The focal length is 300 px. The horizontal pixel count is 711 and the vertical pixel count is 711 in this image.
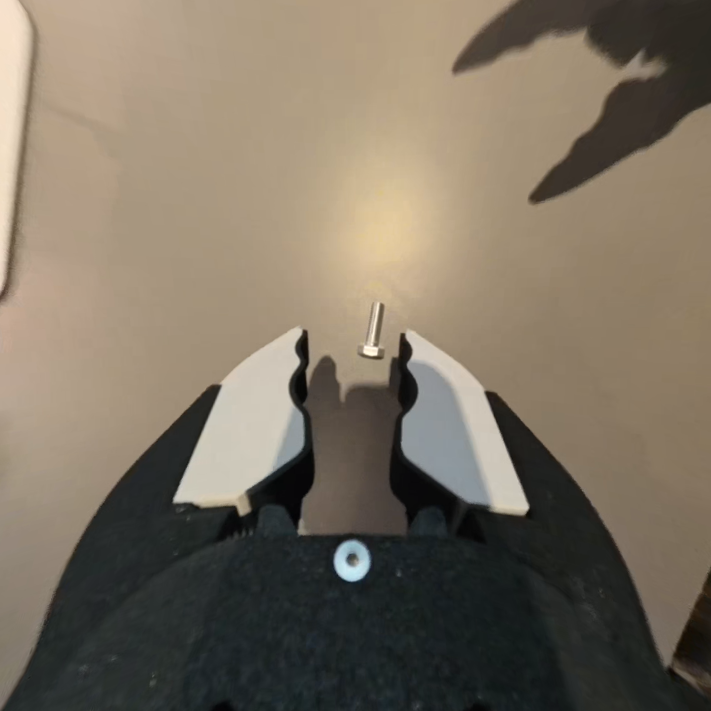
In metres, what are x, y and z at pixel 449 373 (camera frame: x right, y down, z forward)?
(0.031, 0.006, 0.100)

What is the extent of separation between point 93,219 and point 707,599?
1.797 ft

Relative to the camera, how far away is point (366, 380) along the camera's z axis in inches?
8.79

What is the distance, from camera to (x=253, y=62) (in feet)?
0.661

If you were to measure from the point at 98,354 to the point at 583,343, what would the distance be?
0.365 m

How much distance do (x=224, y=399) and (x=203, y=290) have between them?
0.556 feet

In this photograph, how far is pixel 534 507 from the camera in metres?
0.062

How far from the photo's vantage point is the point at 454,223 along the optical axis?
0.205m

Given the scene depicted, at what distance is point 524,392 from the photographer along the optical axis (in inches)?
8.46

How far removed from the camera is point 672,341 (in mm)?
203

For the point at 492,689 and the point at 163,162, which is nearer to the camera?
the point at 492,689

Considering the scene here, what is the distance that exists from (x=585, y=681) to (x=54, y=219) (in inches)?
13.80

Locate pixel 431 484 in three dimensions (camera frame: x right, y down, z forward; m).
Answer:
(0.017, 0.029, 0.066)

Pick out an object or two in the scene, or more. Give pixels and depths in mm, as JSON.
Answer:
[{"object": "tabletop", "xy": [230, 192], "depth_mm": 214}]

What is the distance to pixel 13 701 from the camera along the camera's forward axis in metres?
0.039

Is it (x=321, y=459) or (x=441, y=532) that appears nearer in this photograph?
(x=441, y=532)

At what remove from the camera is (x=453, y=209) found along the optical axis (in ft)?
0.668
